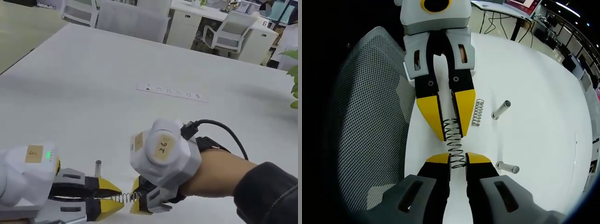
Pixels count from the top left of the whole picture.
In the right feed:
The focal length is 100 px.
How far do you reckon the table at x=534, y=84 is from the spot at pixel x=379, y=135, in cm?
They're about 41.5 cm apart.
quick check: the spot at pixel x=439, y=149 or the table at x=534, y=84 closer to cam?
Looks like the spot at pixel x=439, y=149.
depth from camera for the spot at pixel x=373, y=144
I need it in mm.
It's 124 mm away.
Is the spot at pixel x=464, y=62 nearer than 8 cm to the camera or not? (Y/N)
N.
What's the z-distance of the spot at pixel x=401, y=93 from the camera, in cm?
Estimated at 20.2 cm.
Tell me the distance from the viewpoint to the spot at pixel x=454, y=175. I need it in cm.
About 14.5 cm from the camera.
